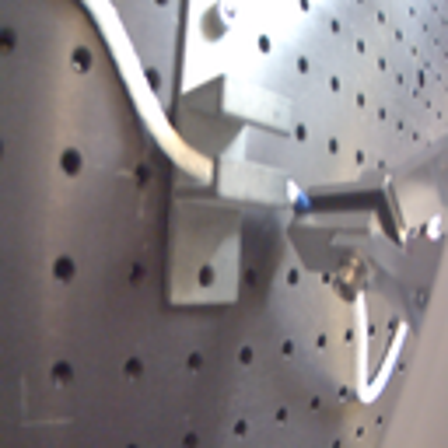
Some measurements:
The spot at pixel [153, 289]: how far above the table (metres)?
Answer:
0.000 meters
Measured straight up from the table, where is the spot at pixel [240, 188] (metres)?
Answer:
0.028 meters
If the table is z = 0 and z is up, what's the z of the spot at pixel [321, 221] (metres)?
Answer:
0.034 meters
